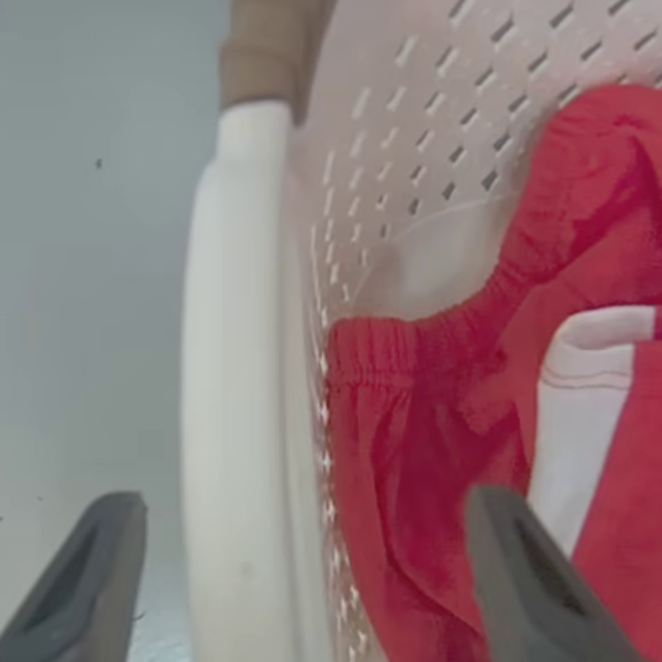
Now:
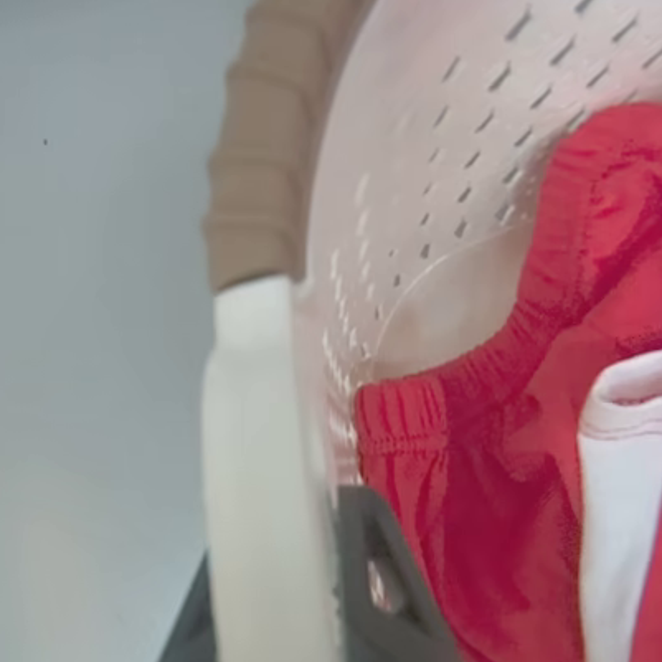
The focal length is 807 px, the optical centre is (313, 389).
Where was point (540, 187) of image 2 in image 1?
[529, 156]
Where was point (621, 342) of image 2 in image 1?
[588, 299]
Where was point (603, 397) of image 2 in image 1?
[565, 339]
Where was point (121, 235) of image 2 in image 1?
[133, 154]
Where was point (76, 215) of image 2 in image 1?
[93, 129]
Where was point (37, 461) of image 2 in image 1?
[19, 356]
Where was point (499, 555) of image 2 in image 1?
[449, 494]
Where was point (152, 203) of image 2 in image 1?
[167, 129]
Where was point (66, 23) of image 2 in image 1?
out of view
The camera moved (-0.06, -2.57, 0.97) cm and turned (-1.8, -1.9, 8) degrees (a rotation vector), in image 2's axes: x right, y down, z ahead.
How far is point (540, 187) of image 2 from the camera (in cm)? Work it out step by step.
Match in image 1: (529, 156)
Lens distortion: small
Without the rotation = (529, 156) rotated by (1.8, 1.9, -8) degrees = (523, 96)
Shift in y = 96 - 187 = -91 px
Pixels from centre = 96 - 389 = -293 px
Depth = (focal length · move down - pixels from centre · move ahead) / shift = (807 · (-2.57) - (-293) · 0.97) / (-91) = (-2073.99 - (-284.21)) / (-91) = -1789.78 / (-91) = 19.7 cm
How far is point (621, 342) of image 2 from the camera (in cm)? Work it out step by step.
Match in image 1: (588, 299)
Lens distortion: small
Without the rotation = (588, 299) rotated by (1.8, 1.9, -8) degrees = (602, 232)
Shift in y = 232 - 342 = -110 px
Pixels from centre = 232 - 389 = -157 px
Depth = (focal length · move down - pixels from centre · move ahead) / shift = (807 · (-2.57) - (-157) · 0.97) / (-110) = (-2073.99 - (-152.29)) / (-110) = -1921.7 / (-110) = 17.5 cm
